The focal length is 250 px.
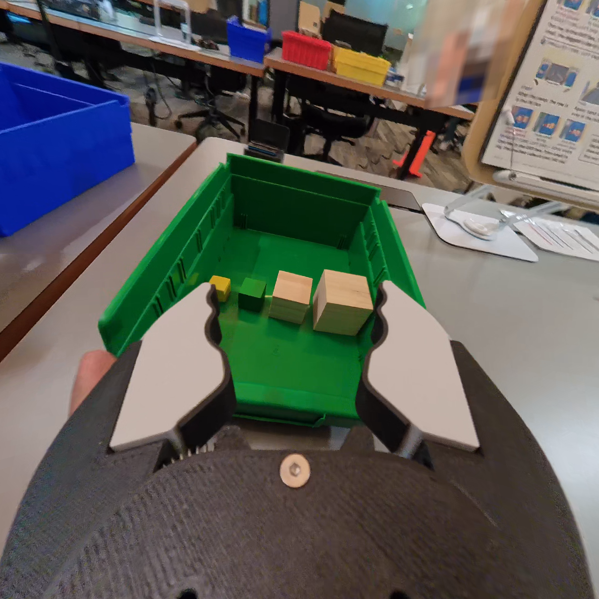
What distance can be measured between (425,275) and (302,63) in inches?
63.60

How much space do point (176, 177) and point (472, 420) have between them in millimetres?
542

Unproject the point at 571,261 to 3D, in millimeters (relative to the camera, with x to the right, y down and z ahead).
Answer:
(605, -84, 559)

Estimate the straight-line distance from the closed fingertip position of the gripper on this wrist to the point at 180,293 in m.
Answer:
0.13

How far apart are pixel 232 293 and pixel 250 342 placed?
71 mm

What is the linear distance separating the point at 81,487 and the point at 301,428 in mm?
189

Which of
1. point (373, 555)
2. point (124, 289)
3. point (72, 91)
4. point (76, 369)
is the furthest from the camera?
point (72, 91)

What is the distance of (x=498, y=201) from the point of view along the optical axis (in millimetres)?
2353

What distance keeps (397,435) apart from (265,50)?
6.862ft

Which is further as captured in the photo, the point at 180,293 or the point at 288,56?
the point at 288,56

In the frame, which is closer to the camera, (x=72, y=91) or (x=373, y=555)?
(x=373, y=555)

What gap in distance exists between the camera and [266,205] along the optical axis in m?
0.37

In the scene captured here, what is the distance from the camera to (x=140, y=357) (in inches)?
3.17

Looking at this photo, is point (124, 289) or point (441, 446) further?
point (124, 289)

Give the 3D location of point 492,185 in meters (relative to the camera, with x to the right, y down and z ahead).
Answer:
(0.313, -0.186, 0.408)

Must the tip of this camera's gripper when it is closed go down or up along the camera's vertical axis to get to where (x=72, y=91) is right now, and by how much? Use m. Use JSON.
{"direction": "up", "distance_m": 0.338}

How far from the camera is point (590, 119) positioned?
365 millimetres

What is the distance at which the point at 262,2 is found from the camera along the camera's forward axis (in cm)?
370.4

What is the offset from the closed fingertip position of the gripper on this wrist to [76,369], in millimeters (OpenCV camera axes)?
(-189, 70, 70)

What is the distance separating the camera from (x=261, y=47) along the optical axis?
1.38 meters

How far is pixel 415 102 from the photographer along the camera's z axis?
4.650 feet

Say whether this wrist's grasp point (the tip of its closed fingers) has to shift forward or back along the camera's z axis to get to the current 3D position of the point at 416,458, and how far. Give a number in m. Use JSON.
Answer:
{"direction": "back", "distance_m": 0.082}

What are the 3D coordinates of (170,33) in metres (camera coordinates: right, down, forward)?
(-0.760, -1.563, 1.477)

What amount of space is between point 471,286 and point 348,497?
466mm

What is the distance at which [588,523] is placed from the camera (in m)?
0.21

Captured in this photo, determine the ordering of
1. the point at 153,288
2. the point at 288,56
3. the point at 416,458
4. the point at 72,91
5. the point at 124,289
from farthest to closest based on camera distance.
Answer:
1. the point at 288,56
2. the point at 72,91
3. the point at 153,288
4. the point at 124,289
5. the point at 416,458

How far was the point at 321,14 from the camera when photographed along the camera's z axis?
12.675ft
